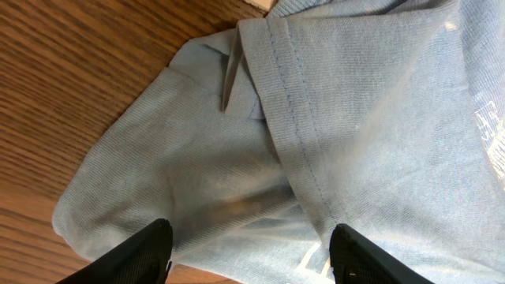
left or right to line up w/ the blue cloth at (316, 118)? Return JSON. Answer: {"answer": "right"}
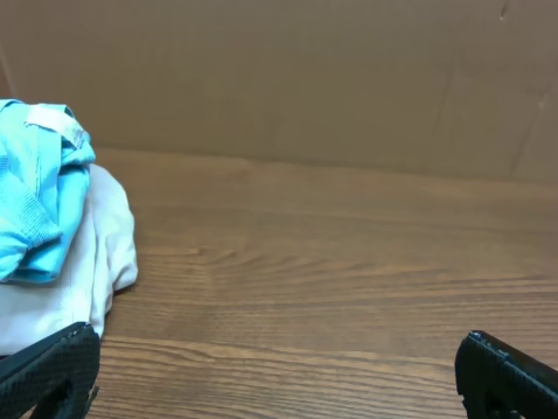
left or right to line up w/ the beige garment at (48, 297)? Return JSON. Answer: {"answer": "left"}
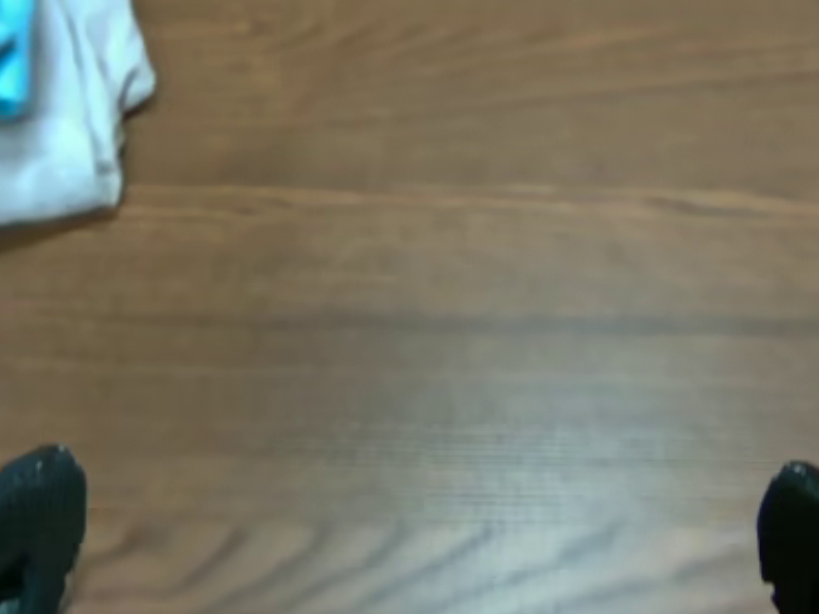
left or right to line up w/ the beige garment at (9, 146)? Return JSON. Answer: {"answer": "left"}
